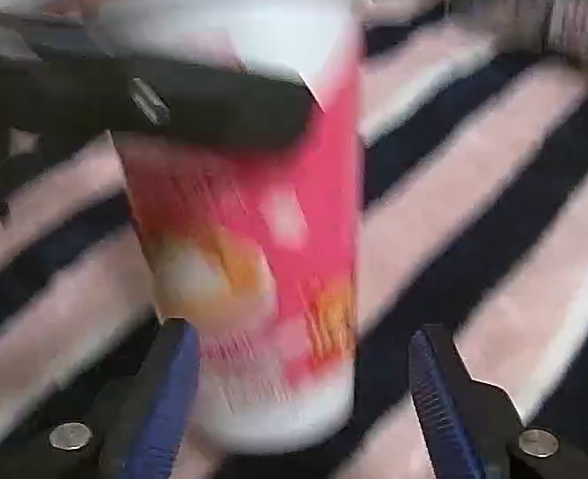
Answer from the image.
how far away is the surface at (x=491, y=256) from the camera in this shot
Use mm. No need to be exact.
Answer:
210 mm
What's the range from the camera to the surface at (x=122, y=263)? Use mm. No need to be exact.
Answer:
224 mm
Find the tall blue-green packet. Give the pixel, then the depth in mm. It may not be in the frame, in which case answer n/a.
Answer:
n/a
Can the camera see the cup right now? (Y/N)
Answer:
Y
